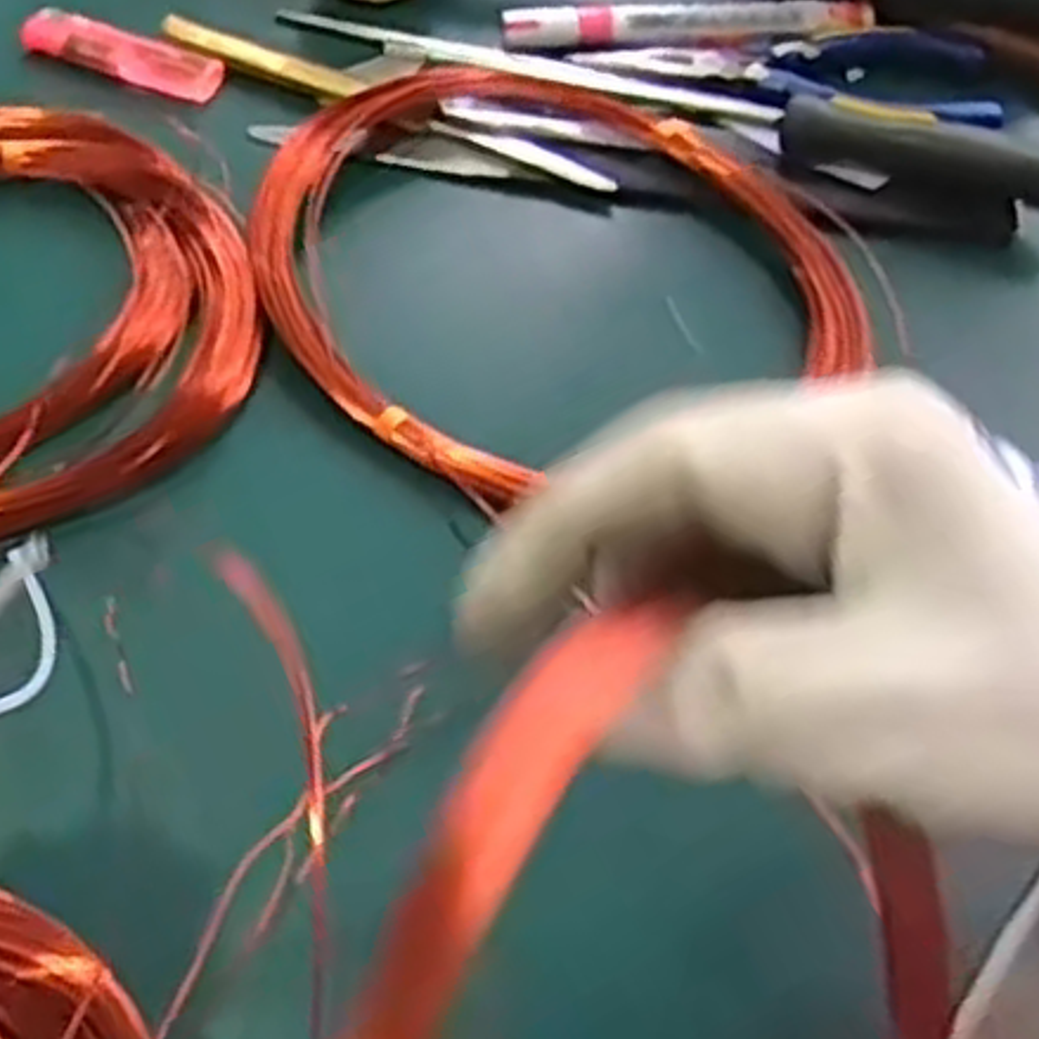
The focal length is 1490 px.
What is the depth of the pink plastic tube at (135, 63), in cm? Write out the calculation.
Endpoints: (24, 22), (221, 88)
Physical size: about 7.9 cm
Size in the image = sqrt((221 - 24)^2 + (88 - 22)^2) = 208 px
Distance = focal length * physical size / size in the image = 1490 * 7.9 / 208 = 56.6 cm
